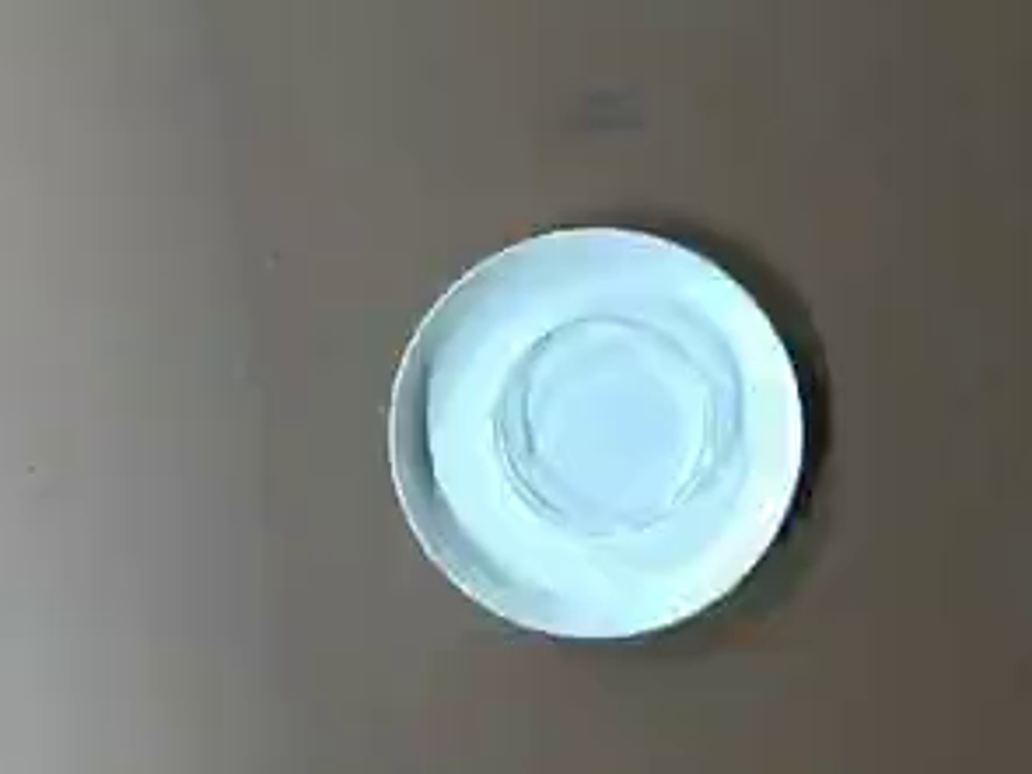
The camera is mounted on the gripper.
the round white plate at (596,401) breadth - 7.3 inches.
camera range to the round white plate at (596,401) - 24.5 inches.
